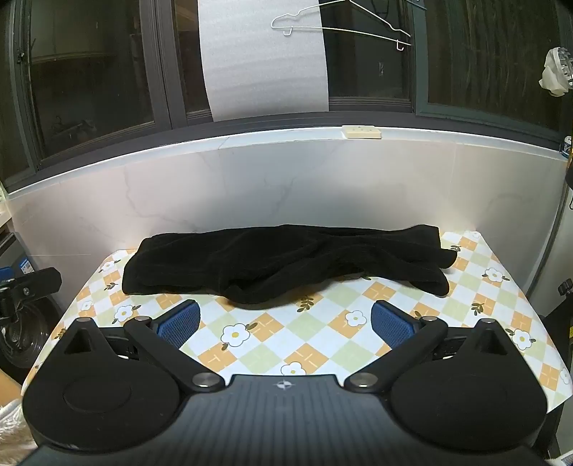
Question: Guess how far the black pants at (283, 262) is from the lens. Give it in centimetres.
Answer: 58.0 centimetres.

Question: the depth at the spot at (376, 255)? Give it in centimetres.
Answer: 55.0 centimetres.

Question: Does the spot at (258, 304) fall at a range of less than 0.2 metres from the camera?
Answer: No.

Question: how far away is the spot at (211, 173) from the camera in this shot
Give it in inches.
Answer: 24.4 inches.

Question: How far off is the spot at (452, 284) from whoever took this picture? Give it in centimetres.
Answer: 53.4 centimetres.

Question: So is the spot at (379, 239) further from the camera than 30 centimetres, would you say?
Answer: Yes.

